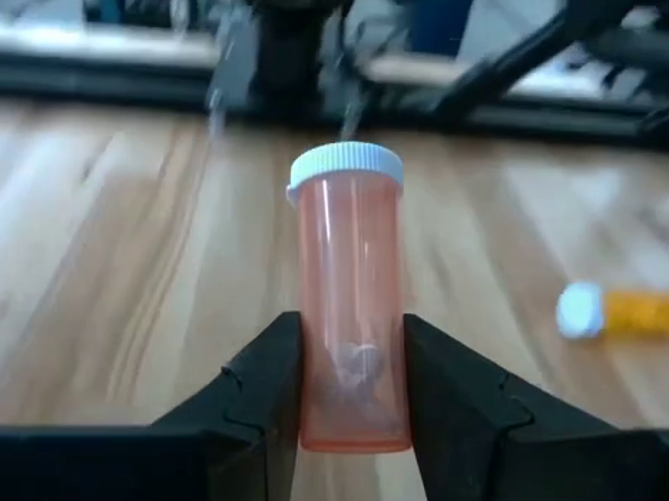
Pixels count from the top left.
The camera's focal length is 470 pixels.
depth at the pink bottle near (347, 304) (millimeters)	96
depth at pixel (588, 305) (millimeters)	242
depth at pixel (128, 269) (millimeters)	248
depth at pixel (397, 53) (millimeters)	431
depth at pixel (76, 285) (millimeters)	236
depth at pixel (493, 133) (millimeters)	408
